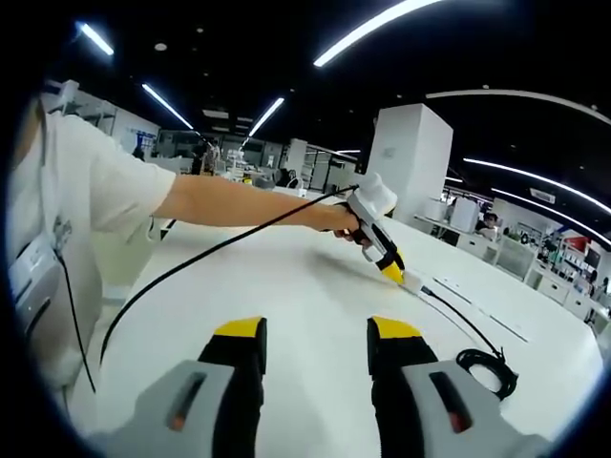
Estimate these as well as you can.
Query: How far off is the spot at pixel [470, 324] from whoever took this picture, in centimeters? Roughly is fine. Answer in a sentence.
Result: Relative to the camera, the spot at pixel [470, 324] sits at a depth of 24 centimeters.
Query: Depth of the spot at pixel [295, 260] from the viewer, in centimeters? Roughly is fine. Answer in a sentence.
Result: From the lens, the spot at pixel [295, 260] is about 38 centimeters away.
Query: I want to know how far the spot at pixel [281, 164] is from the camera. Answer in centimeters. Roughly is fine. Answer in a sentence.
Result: The estimated depth of the spot at pixel [281, 164] from the camera is 609 centimeters.
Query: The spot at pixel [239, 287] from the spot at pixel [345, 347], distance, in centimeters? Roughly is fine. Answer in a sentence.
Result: The 3D distance between the spot at pixel [239, 287] and the spot at pixel [345, 347] comes to 16 centimeters.
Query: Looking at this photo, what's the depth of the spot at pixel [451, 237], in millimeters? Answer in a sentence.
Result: The camera sees the spot at pixel [451, 237] at a depth of 2367 millimeters.
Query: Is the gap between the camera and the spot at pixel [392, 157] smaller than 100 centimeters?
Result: No.
